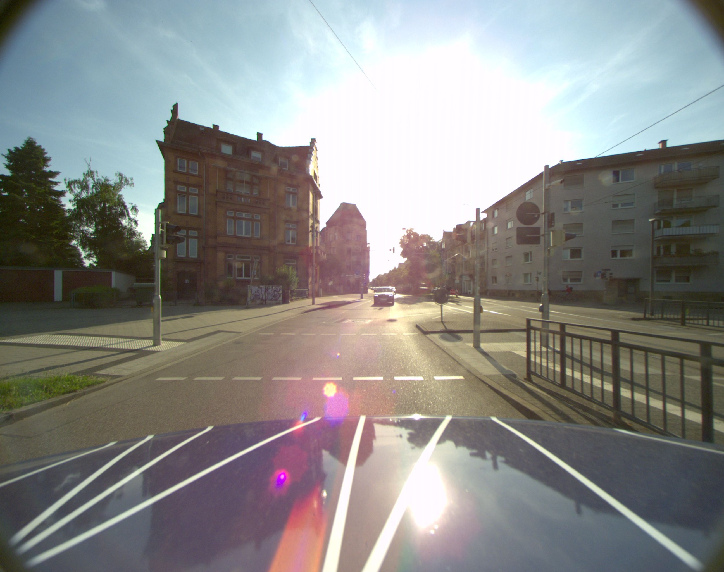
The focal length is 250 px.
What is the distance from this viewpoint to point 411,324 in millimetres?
11894

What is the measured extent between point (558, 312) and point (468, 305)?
255 inches

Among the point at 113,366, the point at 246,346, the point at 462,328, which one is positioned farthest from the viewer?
the point at 462,328

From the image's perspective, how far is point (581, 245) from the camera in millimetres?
30257

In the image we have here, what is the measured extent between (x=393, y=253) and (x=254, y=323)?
21.8 metres

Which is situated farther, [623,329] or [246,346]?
[623,329]

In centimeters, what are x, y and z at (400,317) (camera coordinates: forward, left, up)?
(1478, -218, -165)

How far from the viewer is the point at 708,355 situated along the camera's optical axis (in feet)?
21.2

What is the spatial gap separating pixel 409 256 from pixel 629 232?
27.9 metres

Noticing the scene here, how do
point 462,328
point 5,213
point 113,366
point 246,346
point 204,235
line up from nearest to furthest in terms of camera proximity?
1. point 113,366
2. point 246,346
3. point 462,328
4. point 204,235
5. point 5,213

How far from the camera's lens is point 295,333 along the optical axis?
9.48m

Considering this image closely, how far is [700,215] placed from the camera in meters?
26.7

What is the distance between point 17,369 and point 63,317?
1033cm

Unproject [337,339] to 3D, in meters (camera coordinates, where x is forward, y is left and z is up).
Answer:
(8.37, 0.86, -1.66)

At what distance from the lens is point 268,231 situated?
75.5 ft

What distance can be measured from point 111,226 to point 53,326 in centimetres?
2783

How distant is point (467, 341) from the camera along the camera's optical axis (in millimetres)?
8171

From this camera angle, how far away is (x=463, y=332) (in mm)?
9131

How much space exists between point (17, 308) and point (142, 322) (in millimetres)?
11445

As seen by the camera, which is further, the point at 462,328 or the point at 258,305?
the point at 258,305

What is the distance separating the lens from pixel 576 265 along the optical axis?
1200 inches

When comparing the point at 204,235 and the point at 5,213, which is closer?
the point at 204,235

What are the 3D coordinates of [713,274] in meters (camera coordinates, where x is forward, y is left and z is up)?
(26.32, -36.26, 1.50)
